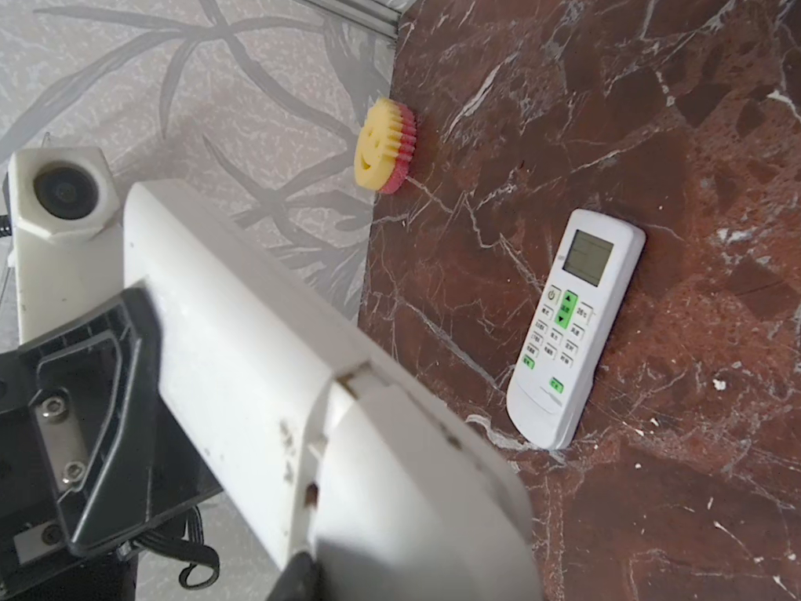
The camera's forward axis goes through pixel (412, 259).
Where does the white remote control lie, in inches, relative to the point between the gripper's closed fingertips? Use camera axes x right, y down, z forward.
(4.9, -2.3, 9.4)
